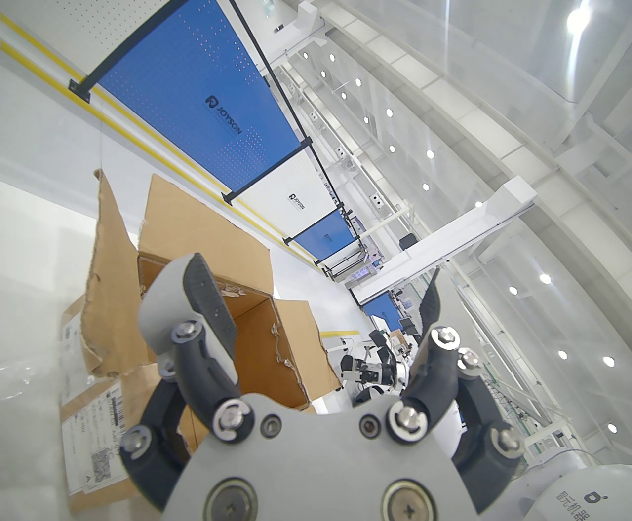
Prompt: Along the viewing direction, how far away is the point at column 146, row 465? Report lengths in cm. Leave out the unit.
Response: 6.1

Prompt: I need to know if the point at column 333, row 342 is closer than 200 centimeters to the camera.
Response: no

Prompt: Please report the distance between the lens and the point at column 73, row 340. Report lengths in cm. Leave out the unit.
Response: 27.1

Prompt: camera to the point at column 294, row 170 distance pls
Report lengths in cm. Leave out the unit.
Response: 267.5

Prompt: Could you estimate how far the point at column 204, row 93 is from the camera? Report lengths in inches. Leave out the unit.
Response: 67.9

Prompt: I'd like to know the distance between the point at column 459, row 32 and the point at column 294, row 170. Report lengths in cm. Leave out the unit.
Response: 485.8

